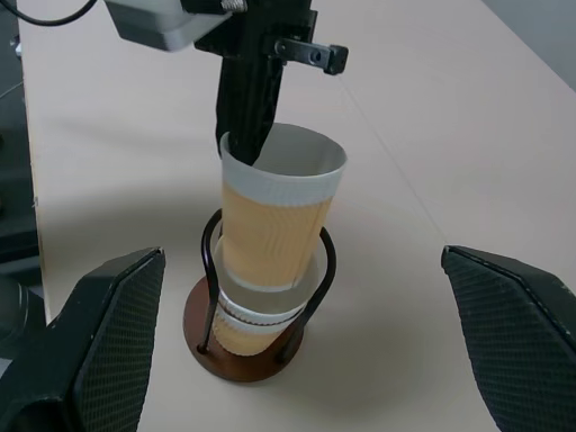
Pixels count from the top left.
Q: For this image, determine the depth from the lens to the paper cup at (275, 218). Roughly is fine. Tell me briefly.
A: 0.24 meters from the camera.
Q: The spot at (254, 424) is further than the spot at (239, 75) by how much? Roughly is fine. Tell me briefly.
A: 0.13 meters, approximately.
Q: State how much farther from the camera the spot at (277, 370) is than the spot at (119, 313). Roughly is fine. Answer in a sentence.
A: The gap is 0.29 meters.
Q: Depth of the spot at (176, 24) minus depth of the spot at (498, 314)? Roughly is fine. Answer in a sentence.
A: My estimate is 0.07 meters.
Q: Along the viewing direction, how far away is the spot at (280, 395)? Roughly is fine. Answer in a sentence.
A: The depth is 0.36 meters.
